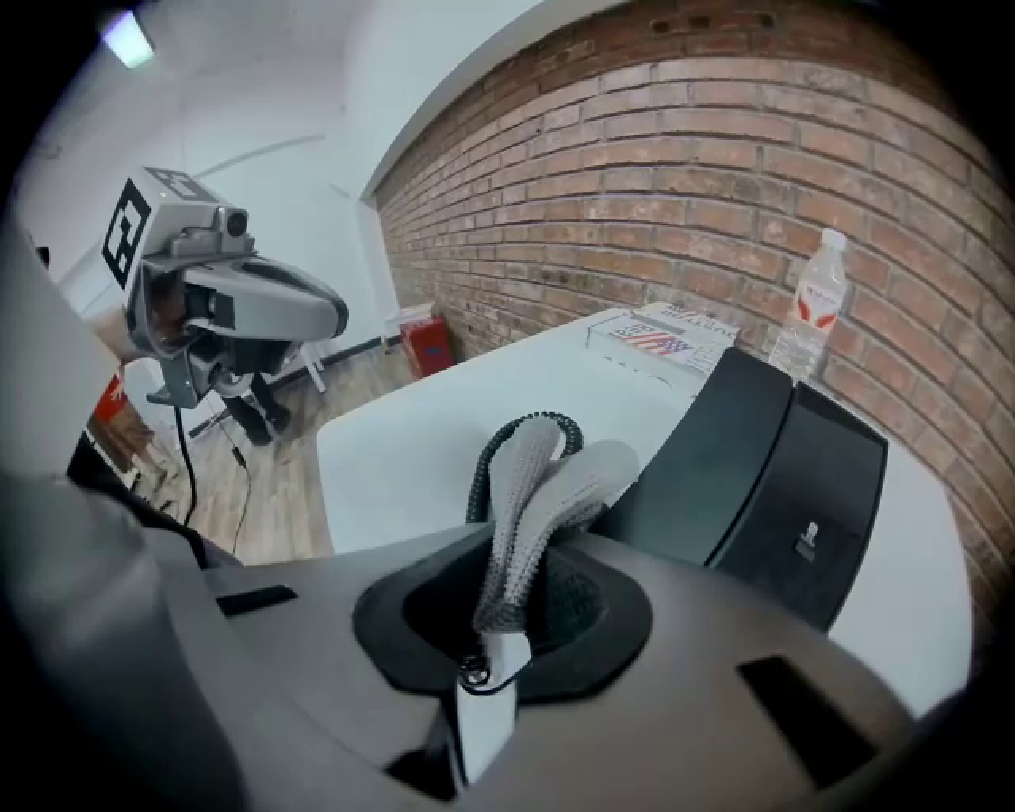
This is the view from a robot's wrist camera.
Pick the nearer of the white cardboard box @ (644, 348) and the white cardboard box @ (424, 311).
white cardboard box @ (644, 348)
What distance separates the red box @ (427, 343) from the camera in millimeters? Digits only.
1183
